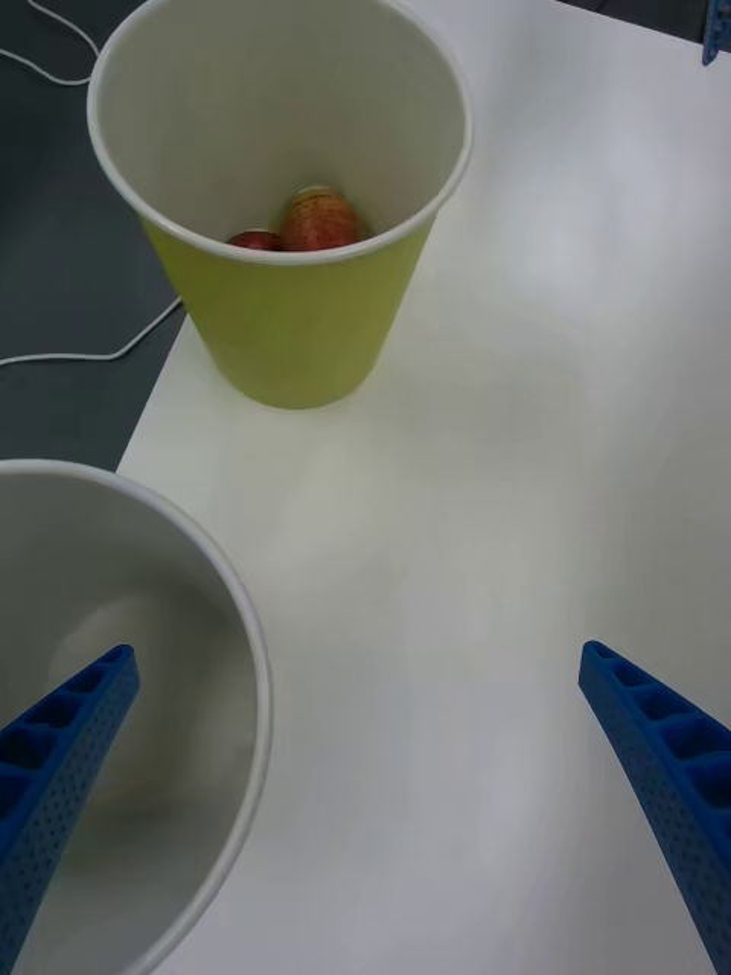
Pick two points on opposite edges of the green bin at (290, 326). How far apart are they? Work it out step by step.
Actual size ≈ 15.8 cm
Edges: (130, 204), (443, 204)
Apparent size = 443 - 130 = 313 px
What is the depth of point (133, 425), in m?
1.30
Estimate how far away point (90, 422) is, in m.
1.30
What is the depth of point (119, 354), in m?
1.35
